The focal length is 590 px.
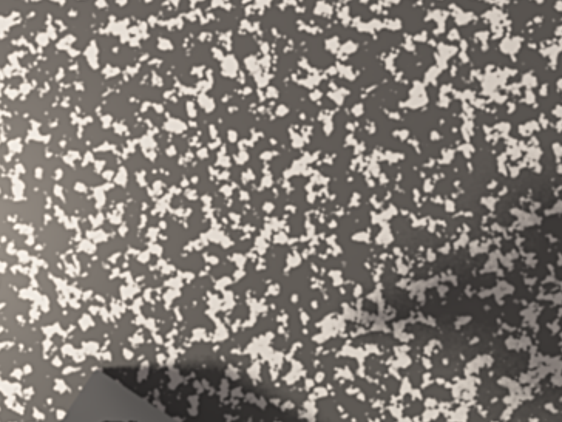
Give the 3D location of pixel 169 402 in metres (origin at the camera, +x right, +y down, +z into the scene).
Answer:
(-0.038, 0.064, 0.204)

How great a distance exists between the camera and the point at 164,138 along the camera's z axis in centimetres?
19.6

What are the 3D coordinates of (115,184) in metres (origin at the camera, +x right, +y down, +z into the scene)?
(-0.056, -0.009, 0.196)

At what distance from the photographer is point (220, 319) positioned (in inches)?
7.99

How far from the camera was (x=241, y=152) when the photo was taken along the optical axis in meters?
0.199

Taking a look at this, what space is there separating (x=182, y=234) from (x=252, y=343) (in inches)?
1.71

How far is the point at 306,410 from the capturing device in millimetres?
208

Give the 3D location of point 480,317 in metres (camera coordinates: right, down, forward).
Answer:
(0.065, 0.034, 0.209)

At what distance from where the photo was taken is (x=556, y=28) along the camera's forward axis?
20.3 cm

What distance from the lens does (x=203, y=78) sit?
195mm

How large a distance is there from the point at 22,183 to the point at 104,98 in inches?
1.59

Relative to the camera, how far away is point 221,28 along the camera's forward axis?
19.5cm

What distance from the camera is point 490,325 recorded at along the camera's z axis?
0.210 metres

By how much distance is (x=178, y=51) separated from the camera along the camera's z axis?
0.637 ft
